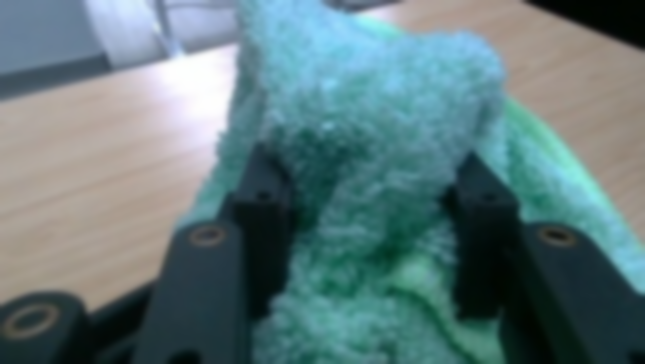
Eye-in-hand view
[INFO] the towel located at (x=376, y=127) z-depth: 8.0 centimeters
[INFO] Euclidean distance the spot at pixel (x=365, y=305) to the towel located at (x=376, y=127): 3.3 centimeters
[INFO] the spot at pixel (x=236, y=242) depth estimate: 7.1 centimeters
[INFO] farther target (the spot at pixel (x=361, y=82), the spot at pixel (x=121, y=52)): the spot at pixel (x=121, y=52)
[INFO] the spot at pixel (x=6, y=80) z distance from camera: 146.5 centimeters
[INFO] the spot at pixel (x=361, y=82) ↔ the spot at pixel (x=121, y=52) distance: 190.7 centimeters
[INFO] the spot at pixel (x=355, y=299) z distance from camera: 8.2 centimeters
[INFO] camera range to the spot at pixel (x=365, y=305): 8.1 centimeters
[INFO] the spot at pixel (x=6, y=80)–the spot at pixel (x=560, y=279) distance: 182.9 centimeters
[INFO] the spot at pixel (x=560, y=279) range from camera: 6.2 centimeters
